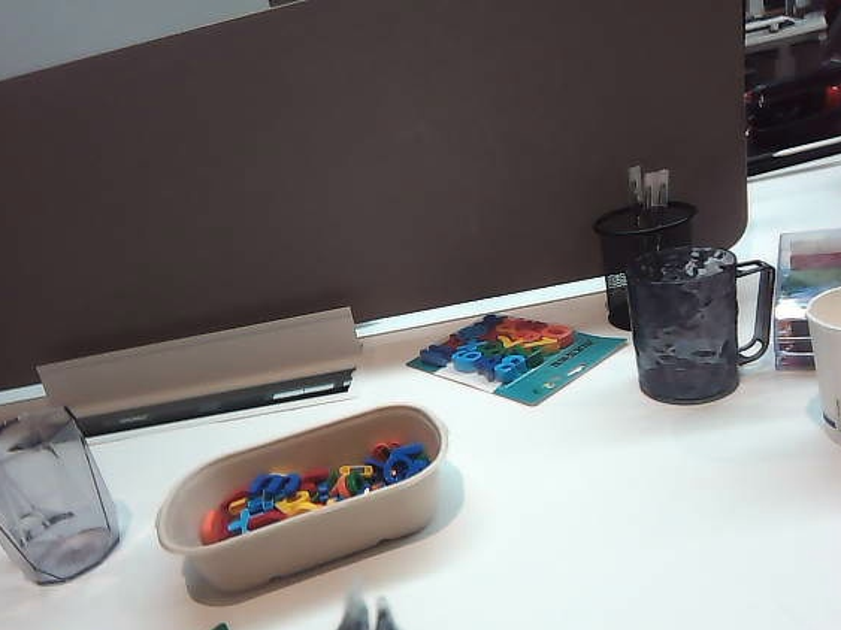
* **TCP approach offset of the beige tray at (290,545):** 22 centimeters.
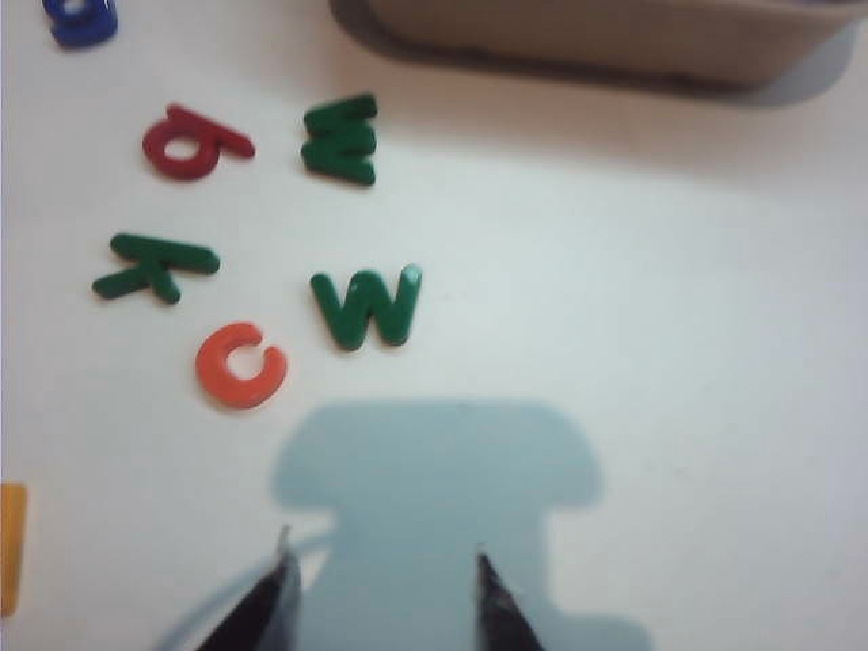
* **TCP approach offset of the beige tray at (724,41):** 14 centimeters.
